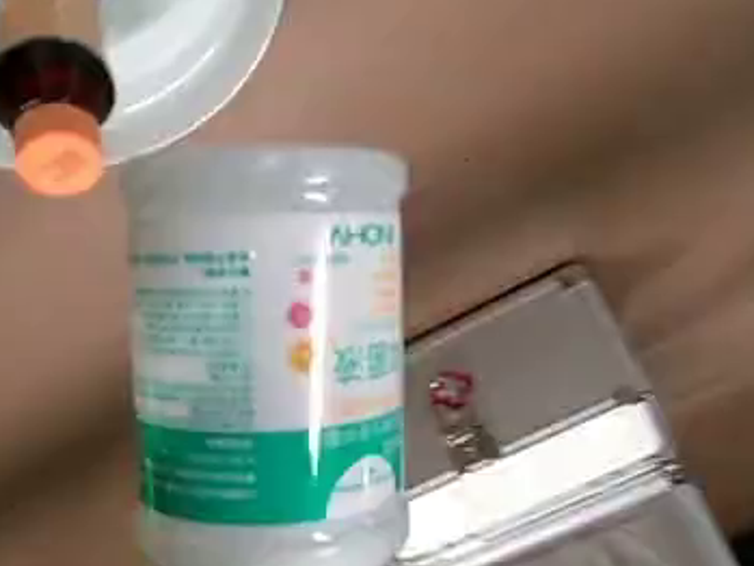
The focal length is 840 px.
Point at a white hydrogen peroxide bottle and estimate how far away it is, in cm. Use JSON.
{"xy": [266, 251], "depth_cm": 11.7}
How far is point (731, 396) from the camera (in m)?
0.966
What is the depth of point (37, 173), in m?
0.281
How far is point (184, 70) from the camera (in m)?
0.376
